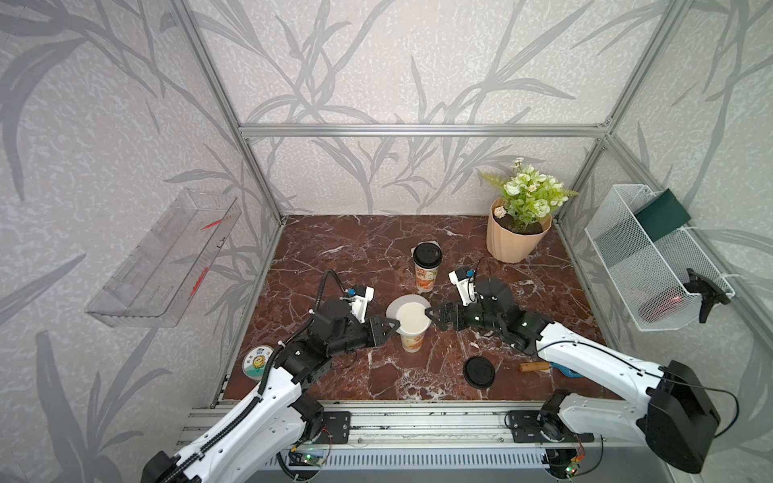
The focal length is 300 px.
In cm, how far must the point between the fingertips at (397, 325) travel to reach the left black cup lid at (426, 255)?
23.3
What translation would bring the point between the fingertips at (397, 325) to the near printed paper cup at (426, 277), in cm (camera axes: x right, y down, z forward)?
8.4, -10.0, 17.5
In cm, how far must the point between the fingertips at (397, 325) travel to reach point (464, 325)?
16.4
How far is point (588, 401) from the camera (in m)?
0.602
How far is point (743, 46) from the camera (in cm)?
59.9
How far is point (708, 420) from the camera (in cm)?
43.0
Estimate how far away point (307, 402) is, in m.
0.672
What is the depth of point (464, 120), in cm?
95.8
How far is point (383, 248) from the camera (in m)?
1.132
